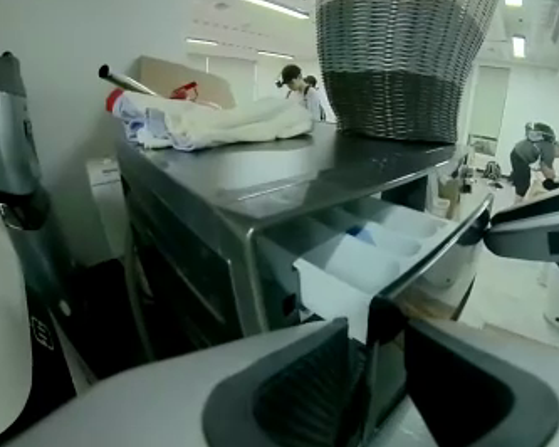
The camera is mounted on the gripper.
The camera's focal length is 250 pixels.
1. Distance between the spot at (167, 83) and the spot at (266, 264) please
a) 142.7 centimeters b) 200.4 centimeters
a
2. checking depth order, the spot at (269, 148) or the spot at (514, 305) nearer the camera?
a) the spot at (269, 148) b) the spot at (514, 305)
a
3. How far from the camera would you say the spot at (167, 83) is?
a) 325.4 centimeters b) 122.4 centimeters c) 199.6 centimeters
b
4. Which object has the greater depth, the spot at (405, 59) or the spot at (487, 111)?
a) the spot at (487, 111) b) the spot at (405, 59)
a
